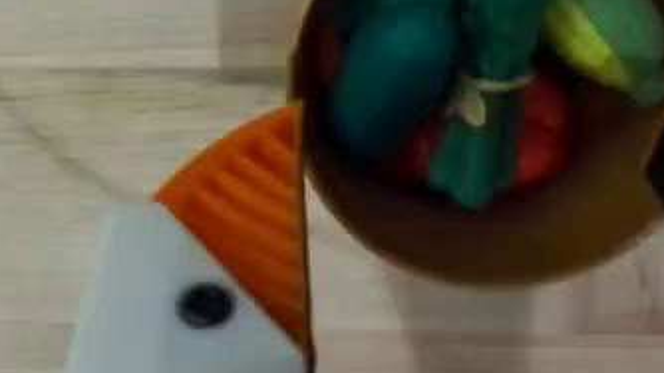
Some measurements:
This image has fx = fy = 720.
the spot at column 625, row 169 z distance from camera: 0.25 metres
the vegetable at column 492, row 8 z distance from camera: 0.22 metres
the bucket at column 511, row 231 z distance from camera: 0.26 metres
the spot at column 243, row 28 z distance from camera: 0.32 metres
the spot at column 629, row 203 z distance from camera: 0.24 metres
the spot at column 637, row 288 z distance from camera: 0.35 metres
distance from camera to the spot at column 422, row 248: 0.25 metres
